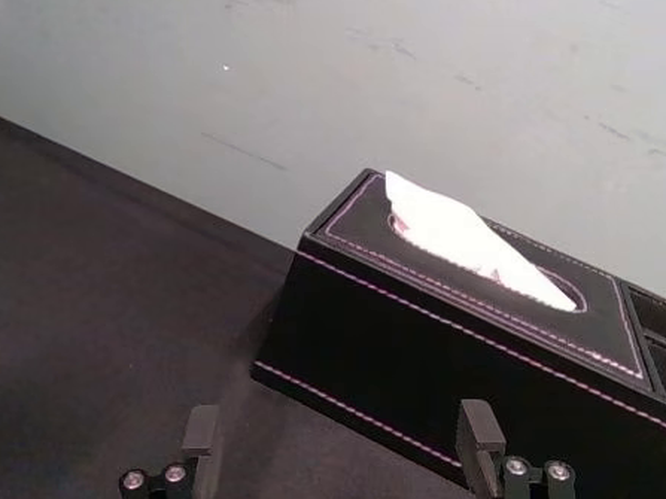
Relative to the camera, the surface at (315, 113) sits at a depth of twenty-seven inches.
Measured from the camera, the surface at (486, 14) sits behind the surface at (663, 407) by thirteen inches.
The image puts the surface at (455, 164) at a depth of twenty-six inches.
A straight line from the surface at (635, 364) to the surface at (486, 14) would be seventeen inches long.
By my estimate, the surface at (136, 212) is seventeen inches from the camera.
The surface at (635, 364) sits eleven inches from the camera.
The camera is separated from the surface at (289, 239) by twenty-nine inches.
